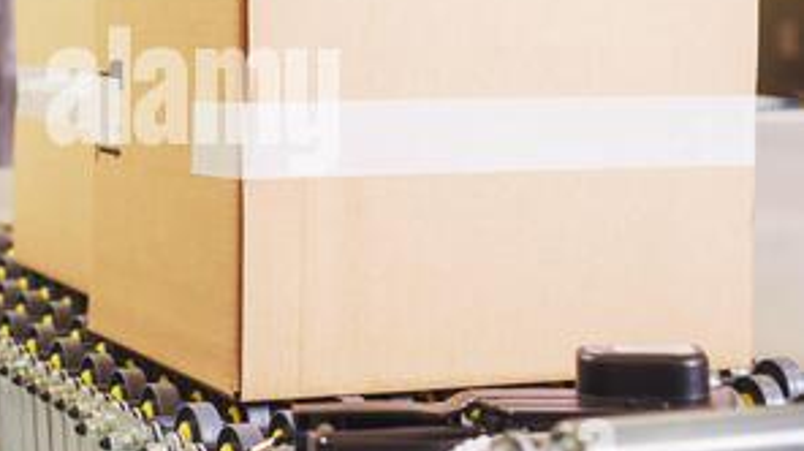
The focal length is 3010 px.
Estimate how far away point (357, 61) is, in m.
2.80
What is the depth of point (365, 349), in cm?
282.9
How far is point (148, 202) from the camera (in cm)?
295.3
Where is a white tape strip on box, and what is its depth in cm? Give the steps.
Location: (471, 137)
Endpoints: (194, 142), (753, 131)
Size in pixels = √((753 − 194)² + (142 − 131)²) = 559 px
Physical size ≈ 52.8 cm
Depth = focal length × physical size ÷ size in pixels = 3010 × 52.8 ÷ 559 = 284.3 cm
